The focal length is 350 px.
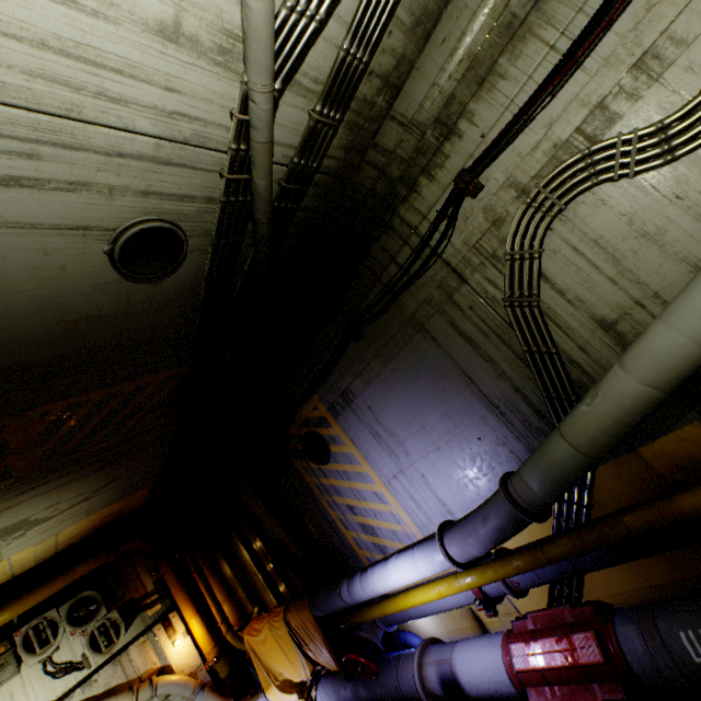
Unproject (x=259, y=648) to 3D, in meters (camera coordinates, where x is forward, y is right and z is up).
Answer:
(9.09, -2.37, -7.74)

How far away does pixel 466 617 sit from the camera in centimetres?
648

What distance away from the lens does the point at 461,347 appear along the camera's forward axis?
5.30m

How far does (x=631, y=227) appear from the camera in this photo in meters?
3.81

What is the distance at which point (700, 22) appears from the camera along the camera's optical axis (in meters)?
3.19

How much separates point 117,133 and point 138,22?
0.80m

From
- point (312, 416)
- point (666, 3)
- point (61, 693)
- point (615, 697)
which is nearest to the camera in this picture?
point (666, 3)

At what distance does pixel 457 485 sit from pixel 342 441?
2486 millimetres

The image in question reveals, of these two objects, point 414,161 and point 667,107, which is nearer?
point 667,107

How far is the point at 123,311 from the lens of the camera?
4.42 metres

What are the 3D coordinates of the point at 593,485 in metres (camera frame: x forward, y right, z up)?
(4.59, 3.18, -1.77)

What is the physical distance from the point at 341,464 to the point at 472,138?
6298 mm

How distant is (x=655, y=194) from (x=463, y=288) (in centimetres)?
221

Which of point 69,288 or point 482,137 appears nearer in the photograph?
point 69,288

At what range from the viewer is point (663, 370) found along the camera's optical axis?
2.98 m

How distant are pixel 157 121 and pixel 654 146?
4.75 m

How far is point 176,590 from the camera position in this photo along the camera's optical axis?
1015 cm

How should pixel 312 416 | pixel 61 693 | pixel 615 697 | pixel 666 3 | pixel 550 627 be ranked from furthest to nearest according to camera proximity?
pixel 61 693, pixel 312 416, pixel 550 627, pixel 615 697, pixel 666 3

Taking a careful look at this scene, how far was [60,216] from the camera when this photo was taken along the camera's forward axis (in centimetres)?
311

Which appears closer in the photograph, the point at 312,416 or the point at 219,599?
the point at 312,416

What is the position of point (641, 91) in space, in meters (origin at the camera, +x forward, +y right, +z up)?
(3.52, 2.92, 2.60)

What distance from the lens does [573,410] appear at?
3.66m

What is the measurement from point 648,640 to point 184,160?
6.76 metres
